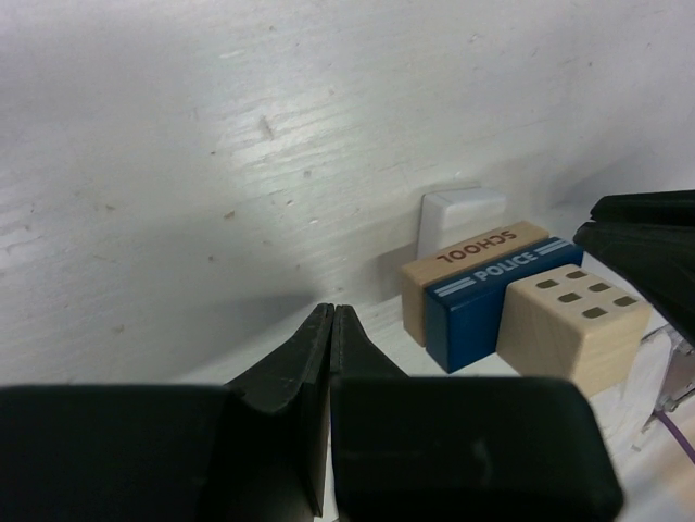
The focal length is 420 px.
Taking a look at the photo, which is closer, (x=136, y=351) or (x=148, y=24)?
(x=148, y=24)

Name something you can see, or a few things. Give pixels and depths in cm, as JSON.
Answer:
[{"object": "tan SCHOOL block", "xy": [478, 256], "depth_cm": 14.7}, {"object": "small white block", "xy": [462, 212], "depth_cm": 14.9}, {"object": "windowed block", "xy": [570, 327], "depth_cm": 11.6}]

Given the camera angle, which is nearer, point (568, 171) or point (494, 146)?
point (494, 146)

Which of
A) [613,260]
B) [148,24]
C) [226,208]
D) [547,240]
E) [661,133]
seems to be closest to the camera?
[148,24]

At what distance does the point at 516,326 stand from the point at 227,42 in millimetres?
118

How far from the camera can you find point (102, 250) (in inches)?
4.69

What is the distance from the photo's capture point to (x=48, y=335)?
4.83 inches

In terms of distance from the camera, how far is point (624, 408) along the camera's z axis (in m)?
0.308

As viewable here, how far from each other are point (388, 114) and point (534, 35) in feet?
0.212

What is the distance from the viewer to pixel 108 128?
0.108m

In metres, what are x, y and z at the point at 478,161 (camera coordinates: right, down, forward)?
(0.047, -0.039, 0.161)

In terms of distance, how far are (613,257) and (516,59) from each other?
0.090 metres

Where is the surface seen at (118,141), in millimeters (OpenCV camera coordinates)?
(-62, -32, 110)

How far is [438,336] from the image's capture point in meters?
0.137

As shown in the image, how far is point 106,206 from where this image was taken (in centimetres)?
11.5

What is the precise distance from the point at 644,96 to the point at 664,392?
250 millimetres

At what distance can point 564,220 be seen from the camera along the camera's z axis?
19.8 centimetres

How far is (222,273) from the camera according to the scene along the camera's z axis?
0.443ft
